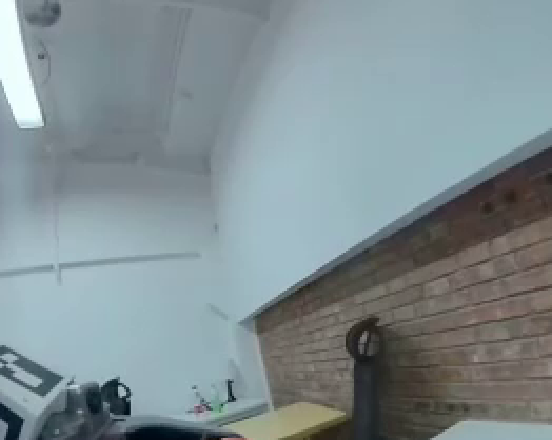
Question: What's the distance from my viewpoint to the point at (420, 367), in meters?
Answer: 0.949 m.

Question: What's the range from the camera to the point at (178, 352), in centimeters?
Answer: The point at (178, 352) sits about 238.8 cm away.

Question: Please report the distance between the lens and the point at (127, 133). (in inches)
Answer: I'd estimate 110.1 in.

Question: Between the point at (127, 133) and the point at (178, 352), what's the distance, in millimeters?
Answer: Somewhere around 1864 mm.

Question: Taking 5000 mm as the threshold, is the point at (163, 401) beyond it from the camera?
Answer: No.

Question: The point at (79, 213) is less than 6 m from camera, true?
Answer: Yes.

